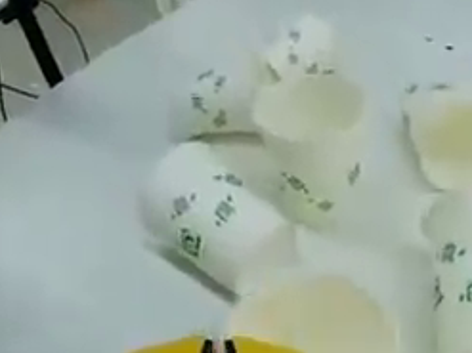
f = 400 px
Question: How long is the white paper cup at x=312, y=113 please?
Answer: Based on the photo, the length of the white paper cup at x=312, y=113 is estimated at 0.100 metres.

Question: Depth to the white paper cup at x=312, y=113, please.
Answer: The picture puts the white paper cup at x=312, y=113 at a depth of 0.246 metres.

